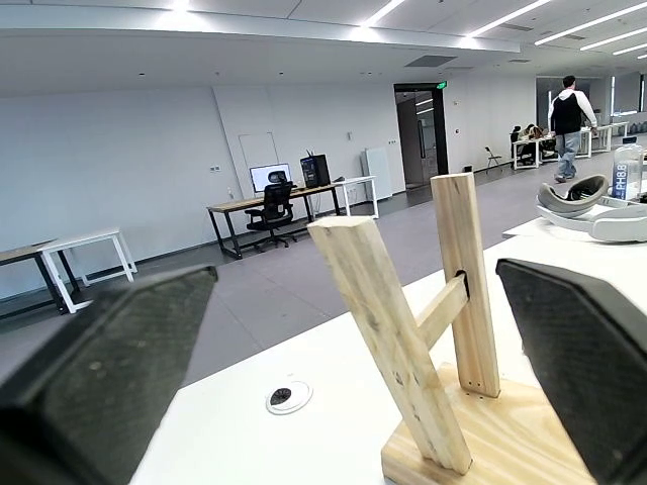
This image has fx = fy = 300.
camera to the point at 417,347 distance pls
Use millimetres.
It's about 170 mm away.

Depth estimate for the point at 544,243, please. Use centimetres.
I'd estimate 71.7 cm.

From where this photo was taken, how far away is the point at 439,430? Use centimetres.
Somewhere near 19.4 cm.

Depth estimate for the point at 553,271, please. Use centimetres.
I'd say 7.3 cm.

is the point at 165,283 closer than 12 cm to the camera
Yep.

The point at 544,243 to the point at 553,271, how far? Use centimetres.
That's roughly 77.9 cm.

